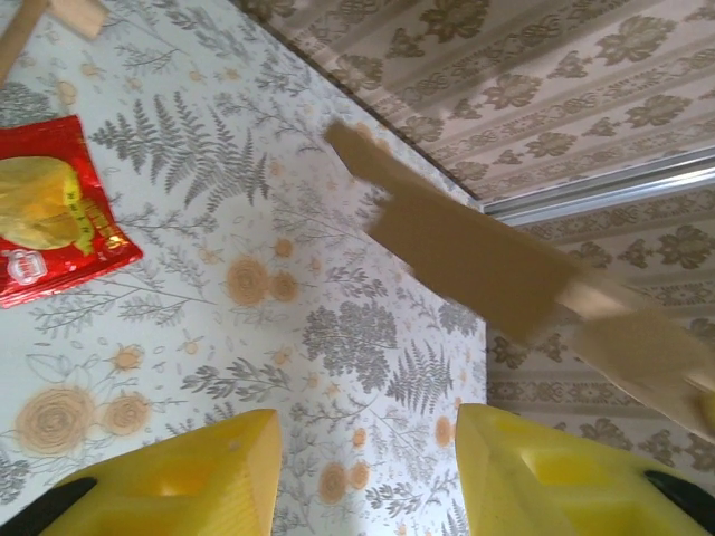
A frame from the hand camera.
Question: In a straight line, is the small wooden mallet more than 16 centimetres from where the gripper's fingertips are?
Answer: yes

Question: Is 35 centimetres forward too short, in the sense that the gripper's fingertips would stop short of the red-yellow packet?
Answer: no

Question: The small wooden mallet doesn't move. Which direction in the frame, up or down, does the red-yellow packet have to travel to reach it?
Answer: up

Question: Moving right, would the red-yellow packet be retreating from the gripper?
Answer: no

